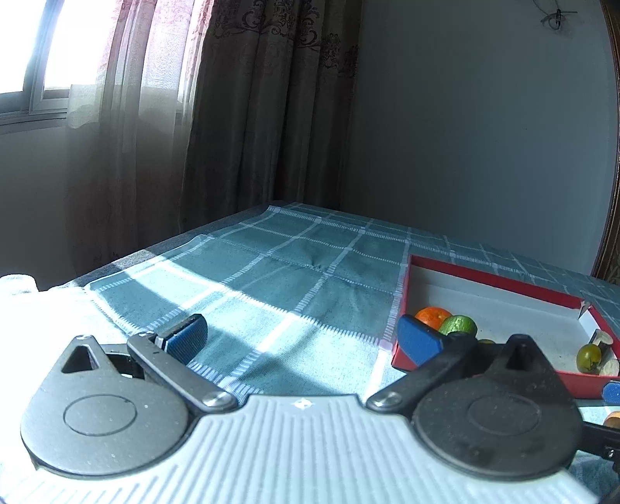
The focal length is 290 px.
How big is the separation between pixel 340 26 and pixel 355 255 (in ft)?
3.70

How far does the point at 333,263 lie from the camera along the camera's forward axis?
38.8cm

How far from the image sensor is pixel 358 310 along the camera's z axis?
11.45 inches

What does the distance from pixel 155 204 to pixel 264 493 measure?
797 millimetres

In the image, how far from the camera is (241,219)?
543 millimetres

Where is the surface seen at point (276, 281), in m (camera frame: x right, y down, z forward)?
(-0.031, 0.040, 0.327)

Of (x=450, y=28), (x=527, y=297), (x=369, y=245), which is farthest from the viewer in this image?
(x=450, y=28)

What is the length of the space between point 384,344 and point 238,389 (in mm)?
134

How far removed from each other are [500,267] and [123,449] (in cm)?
59.0

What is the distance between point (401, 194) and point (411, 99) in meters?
0.44

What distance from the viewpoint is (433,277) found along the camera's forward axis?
0.36 meters

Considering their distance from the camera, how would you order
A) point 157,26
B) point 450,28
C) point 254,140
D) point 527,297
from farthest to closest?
point 450,28, point 254,140, point 157,26, point 527,297

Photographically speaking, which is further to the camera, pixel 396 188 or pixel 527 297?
pixel 396 188

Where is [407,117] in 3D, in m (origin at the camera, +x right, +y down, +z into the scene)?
(0.463, -0.569, 1.131)

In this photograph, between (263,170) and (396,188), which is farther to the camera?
(396,188)

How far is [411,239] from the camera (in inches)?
21.84

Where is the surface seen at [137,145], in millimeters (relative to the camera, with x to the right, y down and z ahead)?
(-424, -258, 622)

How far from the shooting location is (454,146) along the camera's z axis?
1.05 metres

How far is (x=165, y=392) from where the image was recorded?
58 millimetres

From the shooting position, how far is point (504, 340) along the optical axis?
0.801 ft

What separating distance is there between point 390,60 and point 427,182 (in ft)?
1.97

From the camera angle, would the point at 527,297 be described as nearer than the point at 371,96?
Yes

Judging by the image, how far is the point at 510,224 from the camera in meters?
0.97
